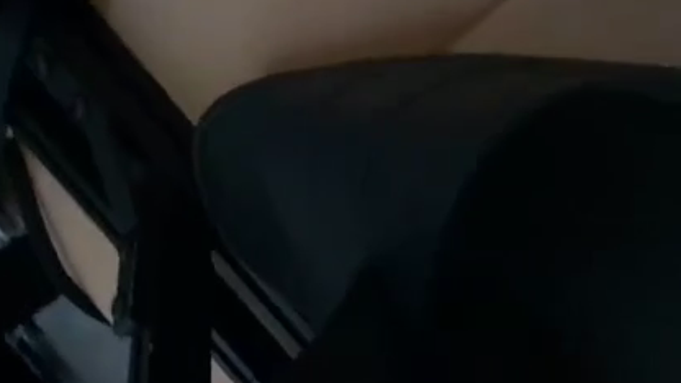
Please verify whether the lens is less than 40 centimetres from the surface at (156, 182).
yes
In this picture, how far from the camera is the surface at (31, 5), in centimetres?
approx. 17.7 centimetres
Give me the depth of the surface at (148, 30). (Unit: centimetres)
approx. 19.2 centimetres
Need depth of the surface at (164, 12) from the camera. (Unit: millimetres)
approx. 184 millimetres
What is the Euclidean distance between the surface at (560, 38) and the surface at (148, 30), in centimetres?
approx. 14.1 centimetres
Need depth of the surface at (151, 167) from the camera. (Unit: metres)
approx. 0.190 metres
